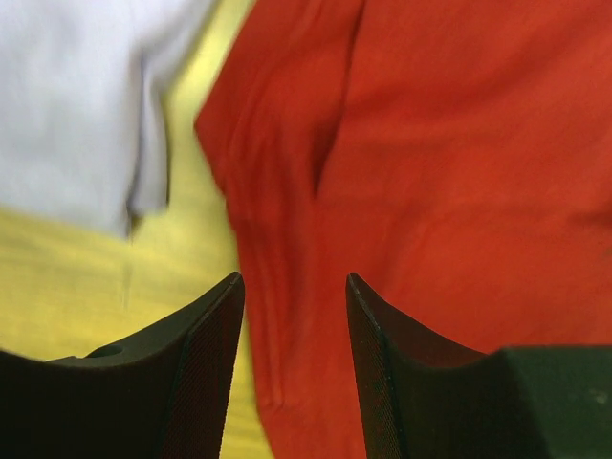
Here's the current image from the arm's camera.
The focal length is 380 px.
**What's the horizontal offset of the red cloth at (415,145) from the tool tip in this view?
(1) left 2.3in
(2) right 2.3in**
(2) right 2.3in

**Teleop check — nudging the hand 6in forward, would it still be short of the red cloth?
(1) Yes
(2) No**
(2) No

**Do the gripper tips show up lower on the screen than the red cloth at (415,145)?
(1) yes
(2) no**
(1) yes

